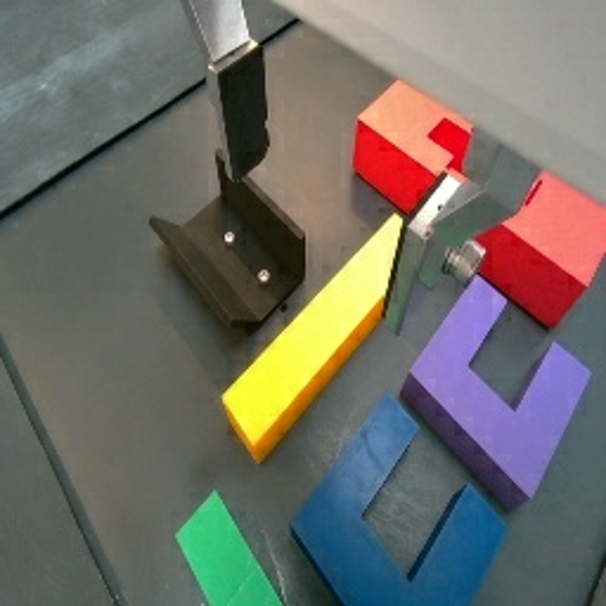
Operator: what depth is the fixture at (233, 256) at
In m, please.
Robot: 0.357 meters
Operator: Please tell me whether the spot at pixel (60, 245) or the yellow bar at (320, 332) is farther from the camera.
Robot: the spot at pixel (60, 245)
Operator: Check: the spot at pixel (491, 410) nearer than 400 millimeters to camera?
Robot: yes
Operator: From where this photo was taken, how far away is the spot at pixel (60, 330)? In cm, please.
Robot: 33.1 centimeters
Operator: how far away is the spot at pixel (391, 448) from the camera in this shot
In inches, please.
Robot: 10.0 inches
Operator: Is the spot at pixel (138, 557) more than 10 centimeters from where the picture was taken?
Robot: yes
